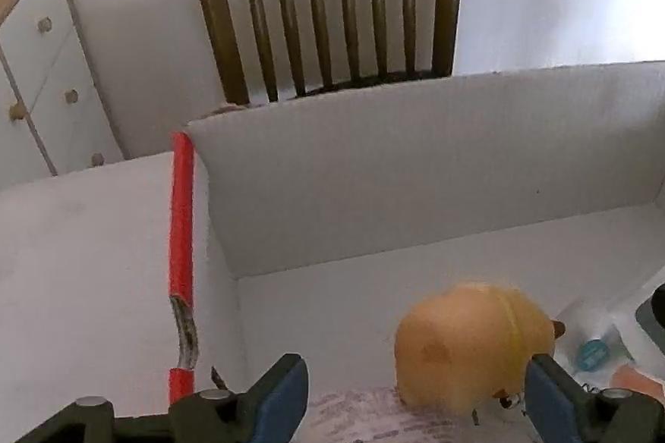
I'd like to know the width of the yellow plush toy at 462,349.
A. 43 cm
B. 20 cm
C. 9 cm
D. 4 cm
D. 4 cm
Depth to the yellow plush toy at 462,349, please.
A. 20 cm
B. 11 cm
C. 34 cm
A. 20 cm
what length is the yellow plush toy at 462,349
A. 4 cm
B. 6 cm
B. 6 cm
